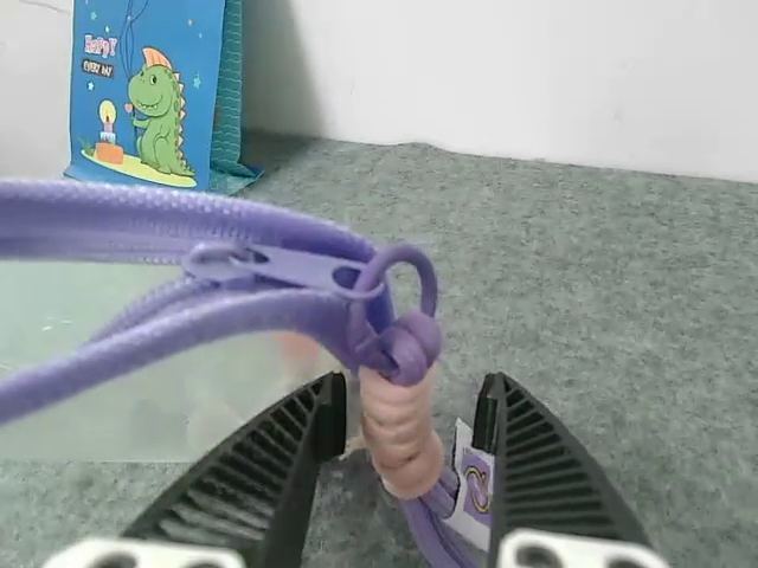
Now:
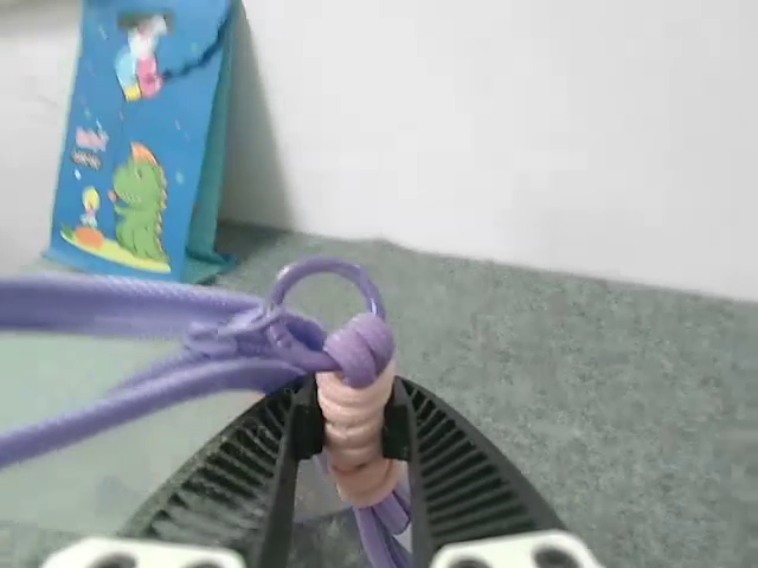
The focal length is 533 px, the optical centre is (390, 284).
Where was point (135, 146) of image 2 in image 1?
[147, 51]
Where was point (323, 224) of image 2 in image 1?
[355, 128]
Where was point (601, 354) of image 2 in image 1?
[674, 257]
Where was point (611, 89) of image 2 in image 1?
out of view
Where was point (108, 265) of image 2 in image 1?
[130, 181]
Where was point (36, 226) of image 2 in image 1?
[60, 149]
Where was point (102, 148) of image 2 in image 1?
[112, 53]
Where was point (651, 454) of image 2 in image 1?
[736, 368]
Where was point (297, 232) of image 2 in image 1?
[329, 139]
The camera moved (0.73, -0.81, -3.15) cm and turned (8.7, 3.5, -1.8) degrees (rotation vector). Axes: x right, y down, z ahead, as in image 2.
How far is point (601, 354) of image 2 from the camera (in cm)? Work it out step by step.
Same point in image 1: (674, 257)
Lens distortion: small
Without the rotation = (674, 257) rotated by (-8.7, -3.5, 1.8) degrees = (634, 346)
Shift in x = 634 - 601 = 33 px
Pixels from centre = 634 - 390 = 244 px
Depth = (focal length × move right - pixels from centre × move ahead) / shift = (533 × 0.73 - 244 × (-3.15)) / 33 = (389.09 - (-768.6)) / 33 = 1157.69 / 33 = 35.1 cm
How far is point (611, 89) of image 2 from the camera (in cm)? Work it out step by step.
Same point in image 1: out of view, so can't triangulate
Depth ≈ 34.8 cm
